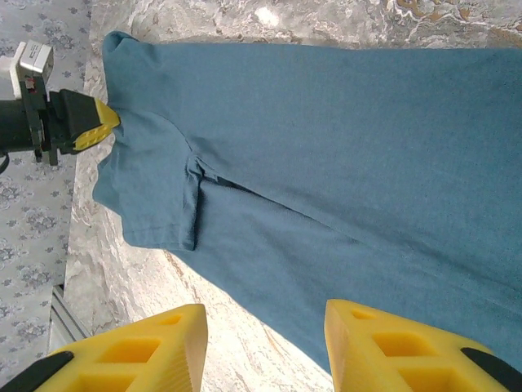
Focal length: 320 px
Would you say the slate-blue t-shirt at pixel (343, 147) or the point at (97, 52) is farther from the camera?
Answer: point at (97, 52)
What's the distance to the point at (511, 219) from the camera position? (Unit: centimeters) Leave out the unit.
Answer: 15.8
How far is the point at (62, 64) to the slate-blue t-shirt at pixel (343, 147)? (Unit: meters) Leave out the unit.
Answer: 0.602
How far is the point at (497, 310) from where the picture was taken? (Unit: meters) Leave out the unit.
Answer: 0.161
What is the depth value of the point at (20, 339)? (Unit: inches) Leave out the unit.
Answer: 24.9
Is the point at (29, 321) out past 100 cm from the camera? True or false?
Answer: false
